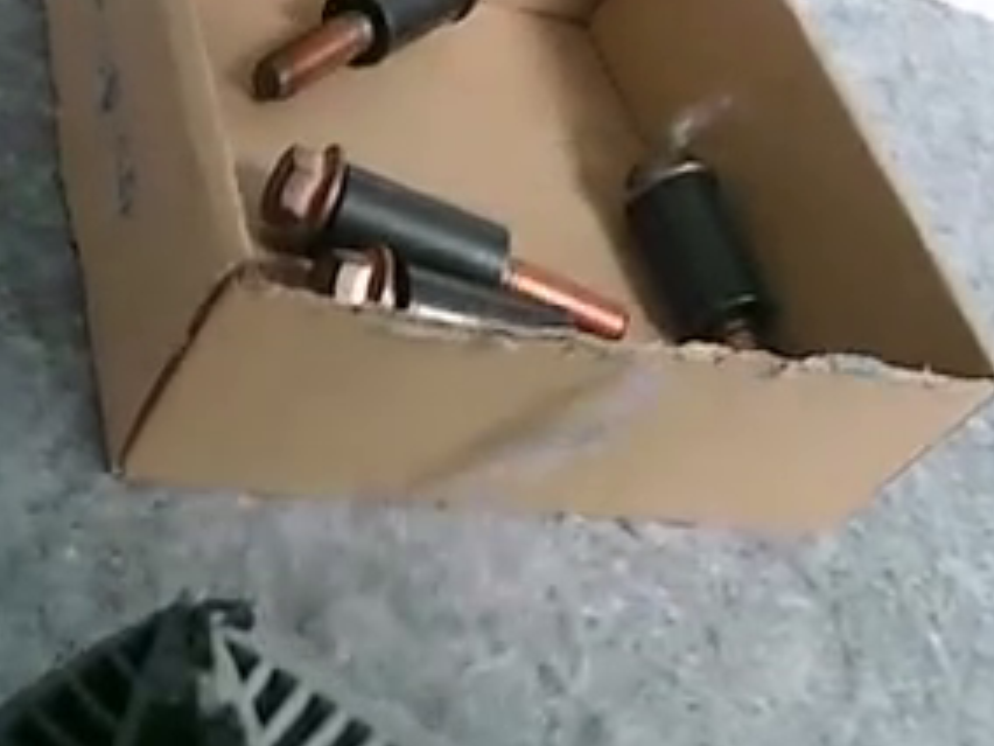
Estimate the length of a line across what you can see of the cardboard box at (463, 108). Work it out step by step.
True span ~ 15.4 cm
Edge pixels: (54, 80), (864, 137)
Apparent span = sqrt((864 - 54)**2 + (137 - 80)**2) = 812 px
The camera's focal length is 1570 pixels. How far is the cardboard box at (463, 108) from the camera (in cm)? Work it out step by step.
Depth = focal length * true span / apparent span = 1570 * 15.4 / 812 = 29.8 cm
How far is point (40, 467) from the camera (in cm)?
24.2
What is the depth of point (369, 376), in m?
0.232
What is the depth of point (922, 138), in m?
0.429
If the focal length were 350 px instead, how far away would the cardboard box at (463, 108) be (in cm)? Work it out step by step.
Depth = focal length * true span / apparent span = 350 * 15.4 / 812 = 6.6 cm
